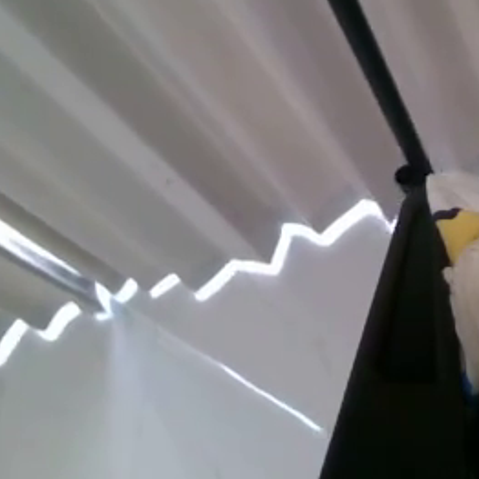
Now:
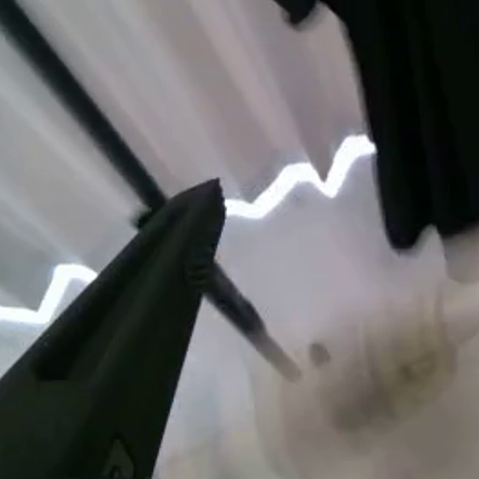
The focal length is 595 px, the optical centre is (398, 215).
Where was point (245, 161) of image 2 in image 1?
[466, 143]
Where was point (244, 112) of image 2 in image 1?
[477, 98]
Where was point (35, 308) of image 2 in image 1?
[268, 261]
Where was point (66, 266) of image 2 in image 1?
[292, 224]
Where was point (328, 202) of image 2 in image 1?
out of view
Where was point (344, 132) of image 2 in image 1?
out of view
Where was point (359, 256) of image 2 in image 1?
out of view
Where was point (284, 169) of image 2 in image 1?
out of view
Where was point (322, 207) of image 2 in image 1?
out of view
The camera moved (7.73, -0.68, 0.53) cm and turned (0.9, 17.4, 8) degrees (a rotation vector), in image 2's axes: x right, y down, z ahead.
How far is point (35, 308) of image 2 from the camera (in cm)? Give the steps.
Match in image 1: (268, 261)
Lens distortion: too large to triangulate
Depth by eye ~ 137.6 cm
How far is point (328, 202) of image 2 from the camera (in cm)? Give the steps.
Match in image 1: out of view, so can't triangulate
Depth by eye ~ 142.7 cm
